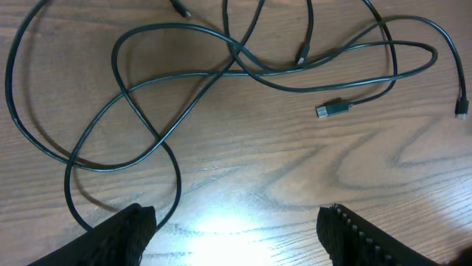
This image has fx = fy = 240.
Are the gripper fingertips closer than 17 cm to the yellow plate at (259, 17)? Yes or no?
I don't see the yellow plate anywhere in the frame.

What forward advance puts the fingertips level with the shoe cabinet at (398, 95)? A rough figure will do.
No shoe cabinet in view, so I can't say.

